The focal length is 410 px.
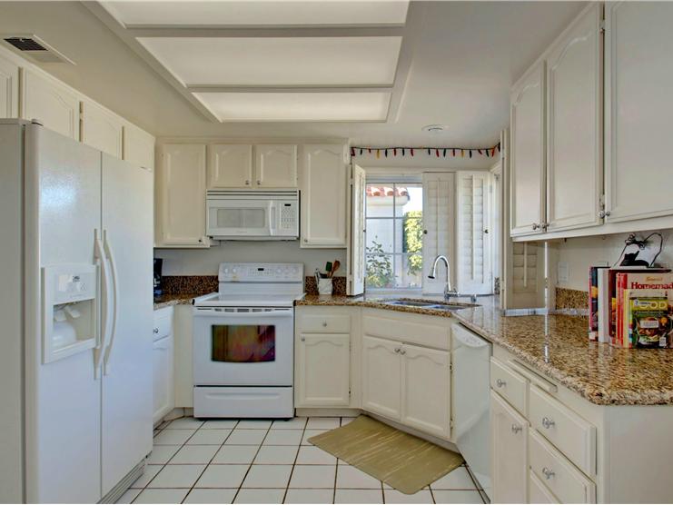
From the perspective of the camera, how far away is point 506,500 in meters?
1.60

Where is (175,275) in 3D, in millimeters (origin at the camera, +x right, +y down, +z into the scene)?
(-1425, 206, 3602)

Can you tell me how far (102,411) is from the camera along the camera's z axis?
6.01ft

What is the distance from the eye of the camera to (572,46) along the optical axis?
1.66 metres

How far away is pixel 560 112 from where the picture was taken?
1.76 metres

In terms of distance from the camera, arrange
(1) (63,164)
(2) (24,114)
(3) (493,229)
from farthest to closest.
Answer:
1. (3) (493,229)
2. (2) (24,114)
3. (1) (63,164)

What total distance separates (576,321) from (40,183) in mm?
2460

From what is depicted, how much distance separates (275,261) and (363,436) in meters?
1.61

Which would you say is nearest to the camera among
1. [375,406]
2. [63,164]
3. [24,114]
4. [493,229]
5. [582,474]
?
[582,474]

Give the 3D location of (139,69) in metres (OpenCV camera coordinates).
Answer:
(-1.01, -0.94, 2.09)

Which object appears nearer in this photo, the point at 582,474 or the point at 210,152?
the point at 582,474

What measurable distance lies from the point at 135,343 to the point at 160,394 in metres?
0.85

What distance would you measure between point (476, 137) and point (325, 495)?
2688 millimetres

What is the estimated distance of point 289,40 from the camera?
183cm

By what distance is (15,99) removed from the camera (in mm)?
1918

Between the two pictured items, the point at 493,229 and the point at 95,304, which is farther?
the point at 493,229

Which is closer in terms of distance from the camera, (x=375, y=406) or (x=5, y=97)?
(x=5, y=97)

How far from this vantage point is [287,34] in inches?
68.1

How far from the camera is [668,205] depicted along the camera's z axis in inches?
46.6

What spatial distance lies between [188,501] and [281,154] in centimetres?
243

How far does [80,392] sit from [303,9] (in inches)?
71.4

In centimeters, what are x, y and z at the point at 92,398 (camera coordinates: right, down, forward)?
(-106, 63, 176)

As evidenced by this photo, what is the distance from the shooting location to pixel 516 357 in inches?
60.2
